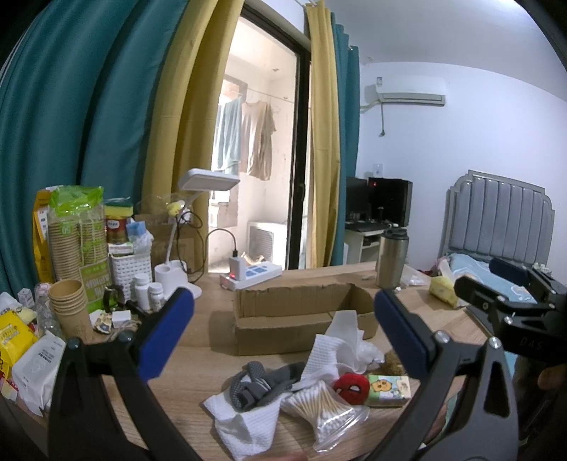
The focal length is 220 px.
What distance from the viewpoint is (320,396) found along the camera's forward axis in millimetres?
205

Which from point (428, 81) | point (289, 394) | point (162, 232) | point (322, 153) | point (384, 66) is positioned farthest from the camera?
point (384, 66)

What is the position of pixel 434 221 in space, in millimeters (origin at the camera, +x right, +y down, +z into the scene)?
(1588, -75, 1857)

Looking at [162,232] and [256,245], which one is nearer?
[162,232]

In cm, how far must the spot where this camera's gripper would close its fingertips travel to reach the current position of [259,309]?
31.7

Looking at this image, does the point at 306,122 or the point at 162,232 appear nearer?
the point at 162,232

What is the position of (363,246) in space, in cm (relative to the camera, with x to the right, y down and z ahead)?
(58.4, 12.7, 149.6)

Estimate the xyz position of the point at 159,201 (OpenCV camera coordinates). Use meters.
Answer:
(-0.338, -0.075, 0.527)

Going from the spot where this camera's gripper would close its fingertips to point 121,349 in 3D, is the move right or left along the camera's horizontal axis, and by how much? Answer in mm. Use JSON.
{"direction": "left", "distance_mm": 58}

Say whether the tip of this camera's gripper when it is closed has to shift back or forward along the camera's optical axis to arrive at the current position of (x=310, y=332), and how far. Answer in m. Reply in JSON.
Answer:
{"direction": "forward", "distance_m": 0.181}

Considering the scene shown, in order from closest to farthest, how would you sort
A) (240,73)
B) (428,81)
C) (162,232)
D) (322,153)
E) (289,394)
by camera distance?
(289,394) < (162,232) < (322,153) < (240,73) < (428,81)

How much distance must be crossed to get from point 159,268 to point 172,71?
0.618 metres

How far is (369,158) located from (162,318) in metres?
2.516

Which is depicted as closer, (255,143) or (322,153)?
(322,153)

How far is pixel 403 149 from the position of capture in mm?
1971

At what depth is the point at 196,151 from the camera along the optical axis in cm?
63.8

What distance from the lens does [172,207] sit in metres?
0.540

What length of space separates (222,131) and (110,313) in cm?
168.3

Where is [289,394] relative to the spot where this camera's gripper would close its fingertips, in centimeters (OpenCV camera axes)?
(0.9, 17.2, 8.4)

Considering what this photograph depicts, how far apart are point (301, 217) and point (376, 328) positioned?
47.76 inches

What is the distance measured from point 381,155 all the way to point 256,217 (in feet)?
5.363

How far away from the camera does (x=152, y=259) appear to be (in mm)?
488

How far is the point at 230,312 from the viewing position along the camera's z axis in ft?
1.438

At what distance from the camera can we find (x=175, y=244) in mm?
541

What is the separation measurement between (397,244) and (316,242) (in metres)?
0.719

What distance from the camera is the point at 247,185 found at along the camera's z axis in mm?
2508

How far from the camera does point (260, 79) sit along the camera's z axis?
1.445 metres
